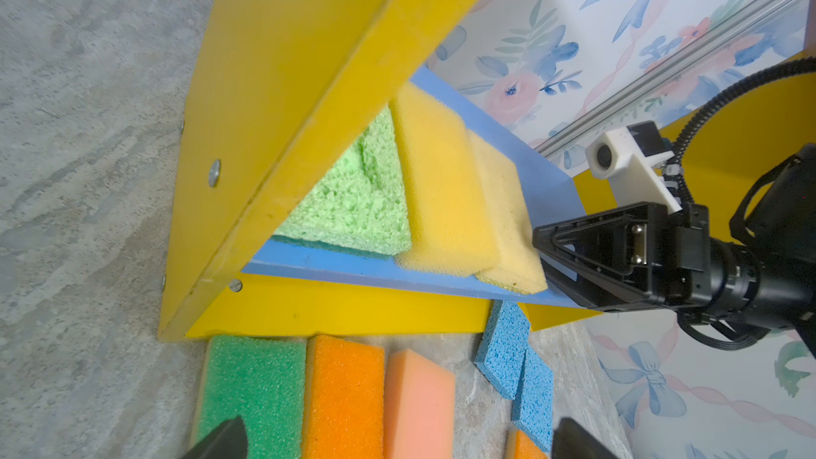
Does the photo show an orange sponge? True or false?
true
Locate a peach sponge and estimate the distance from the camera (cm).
(x=419, y=419), 29.3 cm
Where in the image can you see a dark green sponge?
(x=254, y=419)
